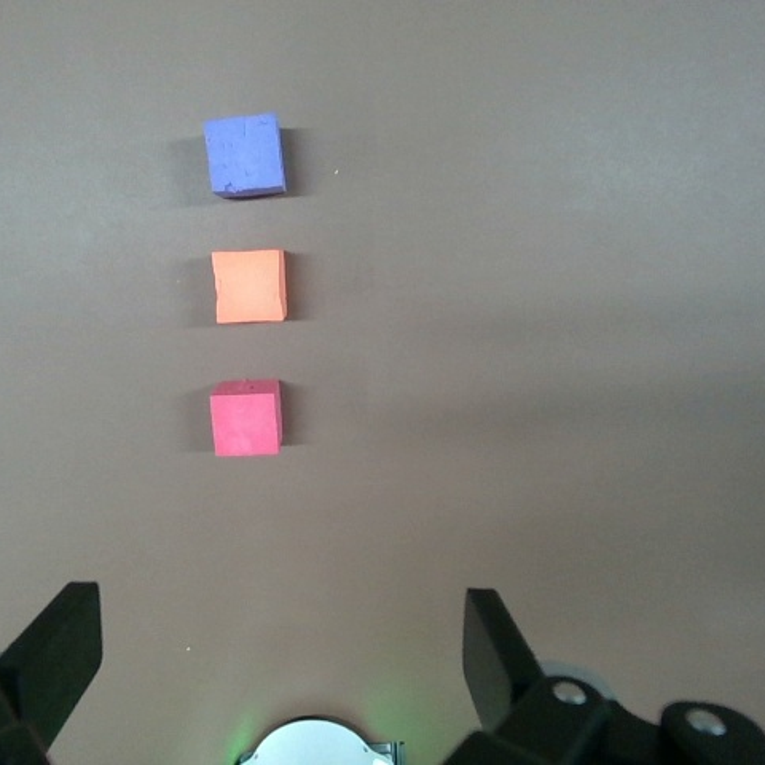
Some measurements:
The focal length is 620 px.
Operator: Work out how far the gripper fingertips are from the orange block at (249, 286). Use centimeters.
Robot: 41.0 cm in a straight line.
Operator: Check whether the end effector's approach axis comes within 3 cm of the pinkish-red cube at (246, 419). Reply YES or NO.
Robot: NO
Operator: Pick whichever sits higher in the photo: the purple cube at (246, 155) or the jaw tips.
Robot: In the photo, the purple cube at (246, 155) appears higher than the jaw tips.
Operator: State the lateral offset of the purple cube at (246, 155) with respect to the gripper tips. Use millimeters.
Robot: Probably 54 mm left.
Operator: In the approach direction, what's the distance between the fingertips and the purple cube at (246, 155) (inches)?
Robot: 14.7 in from the fingertips.
